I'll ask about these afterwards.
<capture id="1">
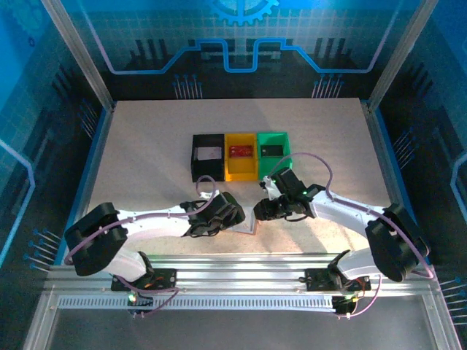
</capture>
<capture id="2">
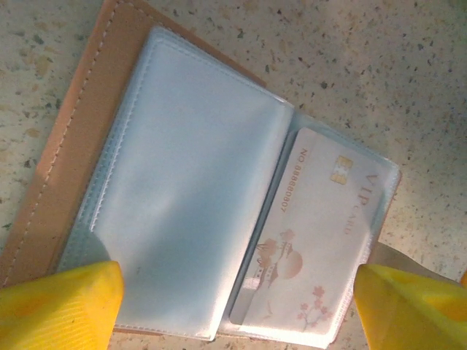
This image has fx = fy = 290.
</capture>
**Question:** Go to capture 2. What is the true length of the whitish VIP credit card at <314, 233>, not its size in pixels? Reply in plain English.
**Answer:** I make the whitish VIP credit card at <314, 233> about 8.7 centimeters.

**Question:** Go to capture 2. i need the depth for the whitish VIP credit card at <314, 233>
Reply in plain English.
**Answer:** Close to 12.7 centimeters.

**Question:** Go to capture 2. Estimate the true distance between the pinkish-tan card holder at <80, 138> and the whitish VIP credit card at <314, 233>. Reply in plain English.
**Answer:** 10.0 centimeters

